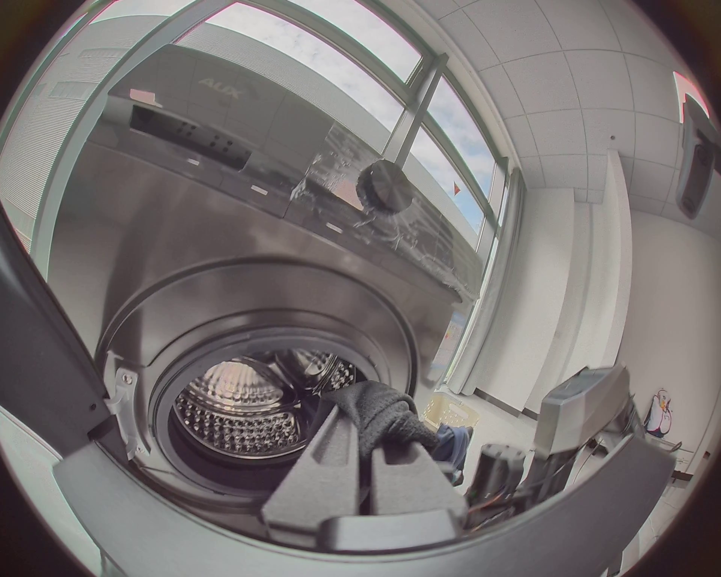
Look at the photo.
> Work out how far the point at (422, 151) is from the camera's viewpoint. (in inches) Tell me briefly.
About 45.7 in from the camera.
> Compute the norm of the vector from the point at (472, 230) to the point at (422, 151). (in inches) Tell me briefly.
Straight line: 42.0 in.
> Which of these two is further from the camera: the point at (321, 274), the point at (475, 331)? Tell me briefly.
The point at (475, 331) is the farther one.
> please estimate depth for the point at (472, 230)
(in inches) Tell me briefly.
Depth: 72.2 in.
